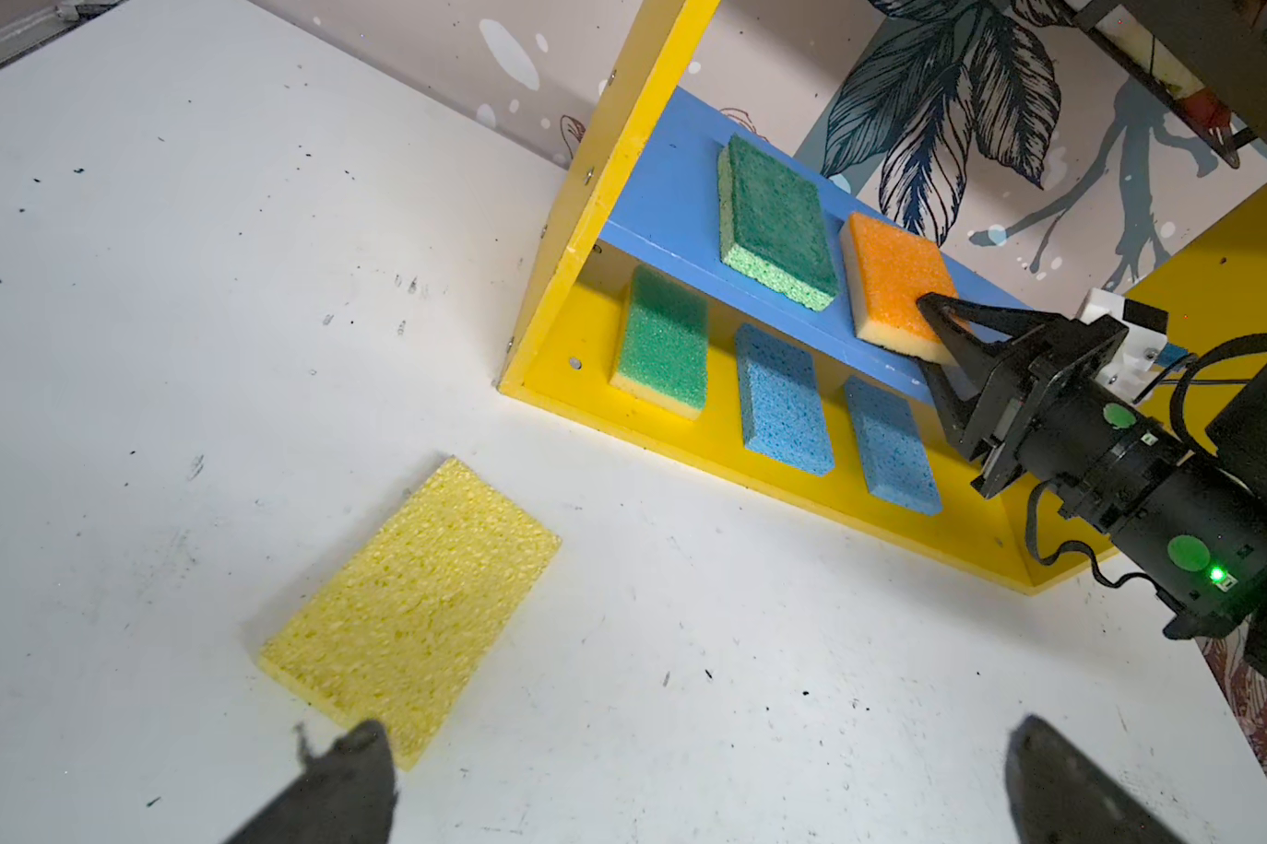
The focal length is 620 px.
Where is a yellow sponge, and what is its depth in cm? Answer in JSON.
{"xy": [384, 647], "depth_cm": 26.9}
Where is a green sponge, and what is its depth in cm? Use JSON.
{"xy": [660, 363], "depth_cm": 44.7}
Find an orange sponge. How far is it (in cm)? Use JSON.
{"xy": [894, 263], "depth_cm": 42.5}
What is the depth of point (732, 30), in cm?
55.8
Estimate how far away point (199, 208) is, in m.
0.363
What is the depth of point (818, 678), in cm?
40.0
